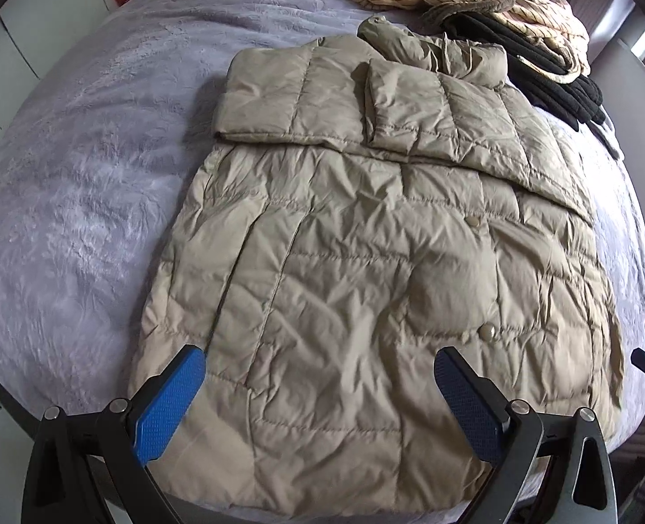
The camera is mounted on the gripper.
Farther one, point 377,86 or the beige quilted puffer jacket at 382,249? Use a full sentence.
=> Measured from the camera, the farther of point 377,86 and the beige quilted puffer jacket at 382,249 is point 377,86.
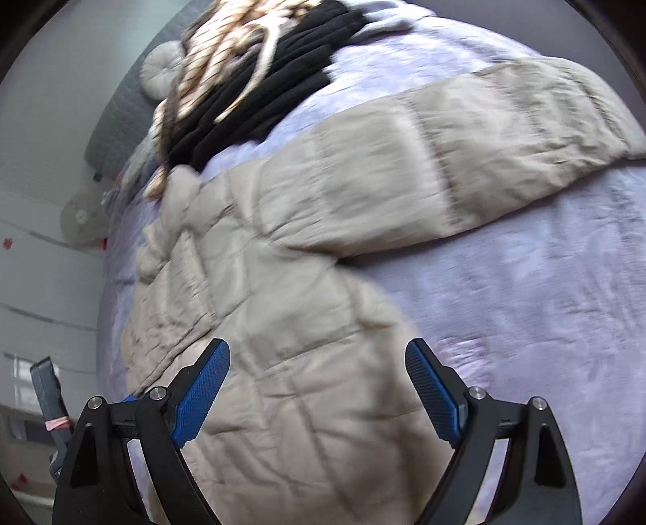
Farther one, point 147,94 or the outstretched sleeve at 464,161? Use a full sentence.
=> Measured from the camera, the farther of point 147,94 and the outstretched sleeve at 464,161 is point 147,94.
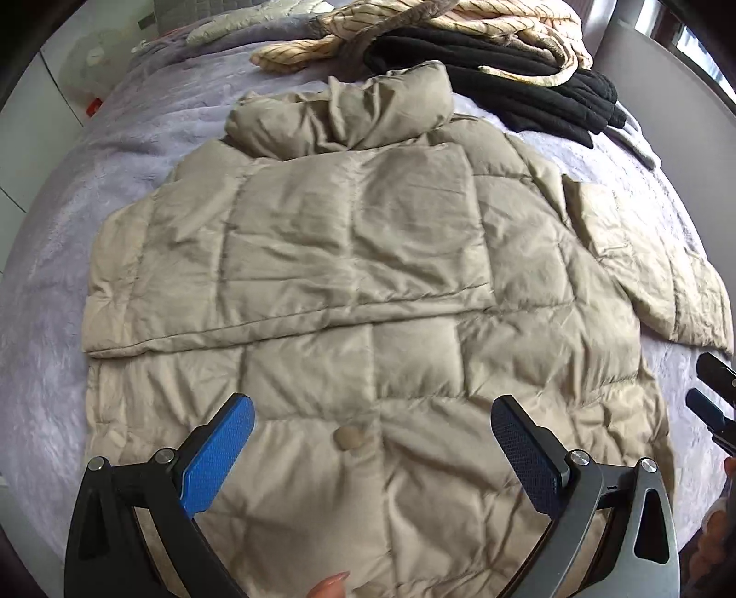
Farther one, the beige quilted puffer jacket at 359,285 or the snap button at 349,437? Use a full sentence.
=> Measured from the camera, the farther of the beige quilted puffer jacket at 359,285 and the snap button at 349,437 is the beige quilted puffer jacket.
